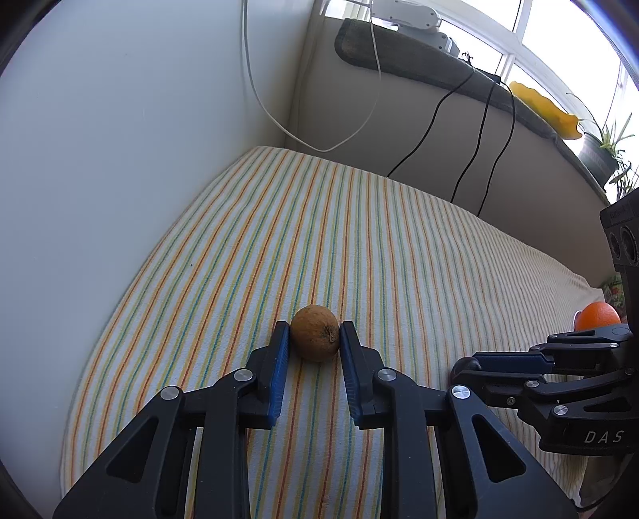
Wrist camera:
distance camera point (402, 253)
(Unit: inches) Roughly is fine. 7in
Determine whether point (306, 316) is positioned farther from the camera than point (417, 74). no
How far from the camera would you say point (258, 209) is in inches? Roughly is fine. 7in
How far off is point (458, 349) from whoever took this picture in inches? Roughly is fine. 5in
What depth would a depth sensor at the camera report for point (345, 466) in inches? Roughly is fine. 3in
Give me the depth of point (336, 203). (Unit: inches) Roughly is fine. 8in
